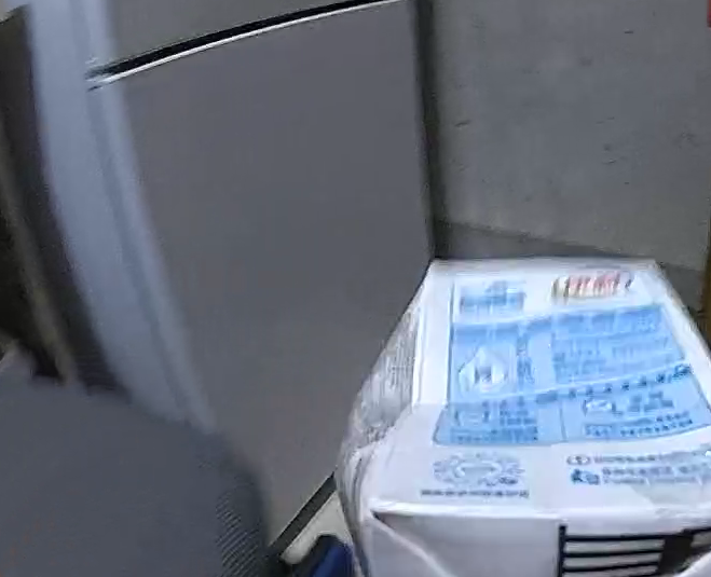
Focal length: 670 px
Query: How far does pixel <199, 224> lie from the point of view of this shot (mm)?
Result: 642 millimetres
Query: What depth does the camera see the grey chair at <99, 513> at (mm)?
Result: 271 millimetres
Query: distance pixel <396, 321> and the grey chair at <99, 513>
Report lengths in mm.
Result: 745 millimetres
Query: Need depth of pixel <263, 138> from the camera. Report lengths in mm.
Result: 696 millimetres
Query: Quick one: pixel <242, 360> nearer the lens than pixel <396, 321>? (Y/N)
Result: Y
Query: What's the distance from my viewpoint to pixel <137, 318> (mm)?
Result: 679 millimetres
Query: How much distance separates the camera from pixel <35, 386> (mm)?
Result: 381 millimetres
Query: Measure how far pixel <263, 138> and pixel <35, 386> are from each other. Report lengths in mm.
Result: 392 millimetres
